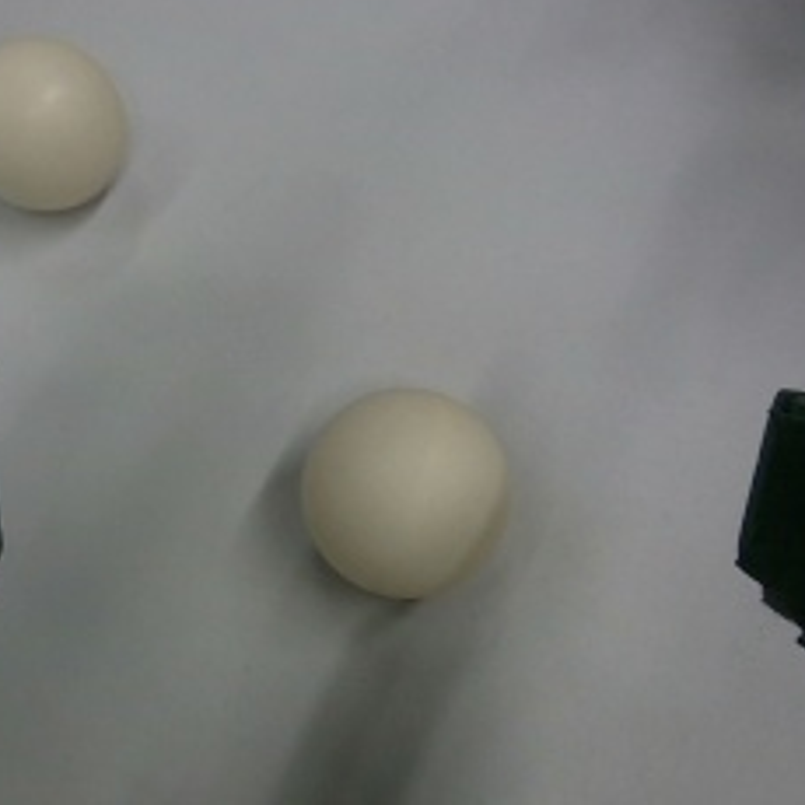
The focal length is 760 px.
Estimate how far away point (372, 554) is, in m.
0.134
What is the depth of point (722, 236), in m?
0.194
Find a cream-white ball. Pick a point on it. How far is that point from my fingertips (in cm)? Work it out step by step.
Where the fingertips would meet: pixel (362, 437), depth ≈ 11.4 cm
Cream-white ball: pixel (407, 463), depth ≈ 13.1 cm
Forward = object depth − fingertip depth = 13.1 − 11.4 = 1.7 cm
Right of the fingertips ≈ 0.9 cm
Down from the fingertips ≈ 0.6 cm
Distance = √(forward² + right² + down²) = √(1.7² + 0.9² + 0.6²) = 2.0 cm
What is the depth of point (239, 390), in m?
0.178
